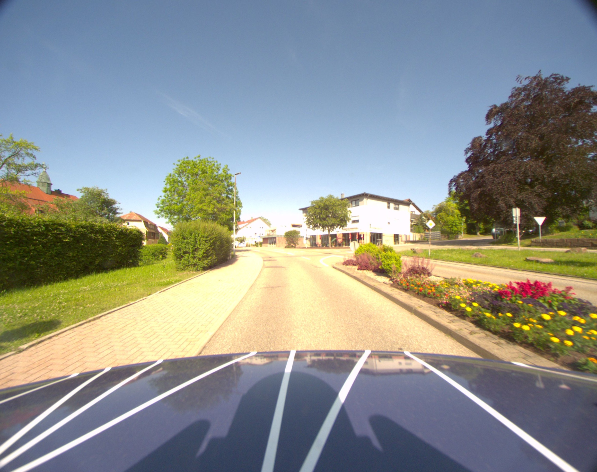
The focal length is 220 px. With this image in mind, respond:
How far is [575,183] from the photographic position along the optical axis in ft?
62.4

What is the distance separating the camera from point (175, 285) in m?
6.85

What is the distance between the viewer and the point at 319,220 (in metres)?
33.4

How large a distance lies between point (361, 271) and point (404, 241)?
3780cm

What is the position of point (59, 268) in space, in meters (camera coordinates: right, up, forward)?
(-8.31, -1.13, 7.46)

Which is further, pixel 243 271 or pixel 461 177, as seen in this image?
pixel 461 177

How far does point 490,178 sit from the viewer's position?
75.1 feet

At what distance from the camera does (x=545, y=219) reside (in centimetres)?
2055

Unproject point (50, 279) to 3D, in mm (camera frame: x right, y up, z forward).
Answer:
(-8345, -1467, 7206)

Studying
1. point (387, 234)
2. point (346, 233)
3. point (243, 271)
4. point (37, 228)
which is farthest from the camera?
point (346, 233)

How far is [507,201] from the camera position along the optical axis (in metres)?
21.7

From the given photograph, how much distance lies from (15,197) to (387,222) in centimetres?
5045

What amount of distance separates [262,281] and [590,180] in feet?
93.1

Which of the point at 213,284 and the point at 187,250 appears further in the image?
the point at 187,250

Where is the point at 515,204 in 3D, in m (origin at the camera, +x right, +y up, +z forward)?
(21.69, 3.14, 22.76)

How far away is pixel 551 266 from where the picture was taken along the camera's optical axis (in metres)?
9.15

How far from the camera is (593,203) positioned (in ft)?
65.5

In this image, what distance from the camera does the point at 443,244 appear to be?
3062 cm

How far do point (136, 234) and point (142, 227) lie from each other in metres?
79.4

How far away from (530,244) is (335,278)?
24.8 m

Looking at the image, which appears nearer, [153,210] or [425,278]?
[425,278]

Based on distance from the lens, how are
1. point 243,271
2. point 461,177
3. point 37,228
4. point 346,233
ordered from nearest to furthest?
point 37,228
point 243,271
point 461,177
point 346,233

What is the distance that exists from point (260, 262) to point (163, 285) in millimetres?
8098
